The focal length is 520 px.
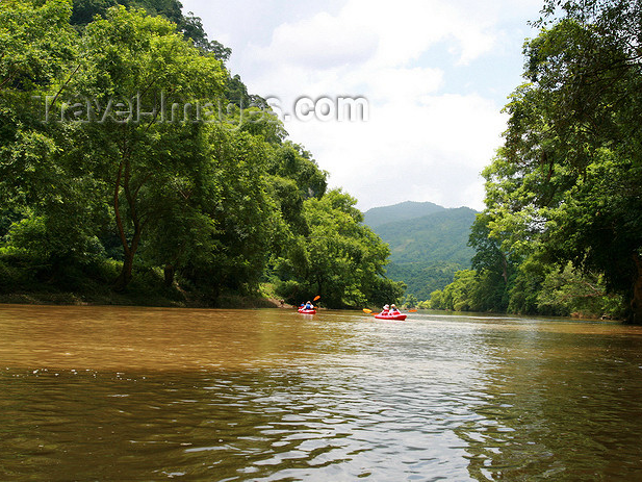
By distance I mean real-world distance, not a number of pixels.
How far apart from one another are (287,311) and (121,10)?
21468mm

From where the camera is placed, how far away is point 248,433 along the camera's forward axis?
3.86m

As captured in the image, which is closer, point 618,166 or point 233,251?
point 618,166

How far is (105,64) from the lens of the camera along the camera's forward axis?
25872 mm

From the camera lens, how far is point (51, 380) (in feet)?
18.1

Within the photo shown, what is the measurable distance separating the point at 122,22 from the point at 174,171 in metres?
7.83

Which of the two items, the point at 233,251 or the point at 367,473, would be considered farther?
the point at 233,251

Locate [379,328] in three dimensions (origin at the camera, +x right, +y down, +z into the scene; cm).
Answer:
(229, 343, 2023)

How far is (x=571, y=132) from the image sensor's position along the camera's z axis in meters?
14.4

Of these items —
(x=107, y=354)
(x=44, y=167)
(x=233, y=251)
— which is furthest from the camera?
(x=233, y=251)

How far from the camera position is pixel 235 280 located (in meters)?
40.2

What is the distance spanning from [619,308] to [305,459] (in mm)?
38545

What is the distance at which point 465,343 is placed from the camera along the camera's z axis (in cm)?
1391

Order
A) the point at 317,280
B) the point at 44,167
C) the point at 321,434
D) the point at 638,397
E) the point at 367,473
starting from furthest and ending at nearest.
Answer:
1. the point at 317,280
2. the point at 44,167
3. the point at 638,397
4. the point at 321,434
5. the point at 367,473

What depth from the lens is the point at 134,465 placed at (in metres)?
3.02

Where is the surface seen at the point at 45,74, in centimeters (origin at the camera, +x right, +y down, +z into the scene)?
(-1112, -672, 2118)

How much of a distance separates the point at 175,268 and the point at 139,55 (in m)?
13.9

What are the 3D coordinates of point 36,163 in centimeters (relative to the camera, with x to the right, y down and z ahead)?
(-1092, -296, 2020)

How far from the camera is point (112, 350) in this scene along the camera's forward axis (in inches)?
333

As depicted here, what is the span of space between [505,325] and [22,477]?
27.5m

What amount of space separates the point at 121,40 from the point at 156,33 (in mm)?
2654

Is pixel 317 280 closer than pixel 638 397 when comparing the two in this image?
No

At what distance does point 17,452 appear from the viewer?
3150mm
